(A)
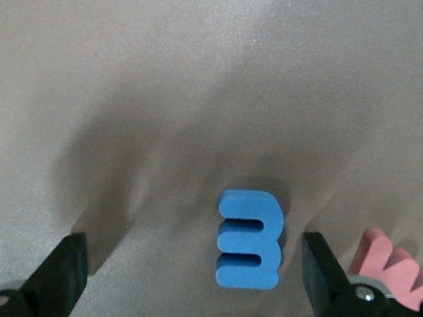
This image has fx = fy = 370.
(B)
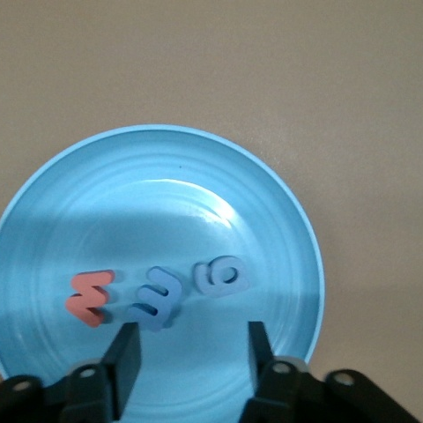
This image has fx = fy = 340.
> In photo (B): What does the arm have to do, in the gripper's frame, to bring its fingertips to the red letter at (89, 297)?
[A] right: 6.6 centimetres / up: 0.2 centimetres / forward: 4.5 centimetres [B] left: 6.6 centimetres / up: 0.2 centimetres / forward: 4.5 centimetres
B
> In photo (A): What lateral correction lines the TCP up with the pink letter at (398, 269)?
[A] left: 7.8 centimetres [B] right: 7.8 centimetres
B
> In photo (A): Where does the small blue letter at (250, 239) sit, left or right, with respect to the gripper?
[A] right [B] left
A
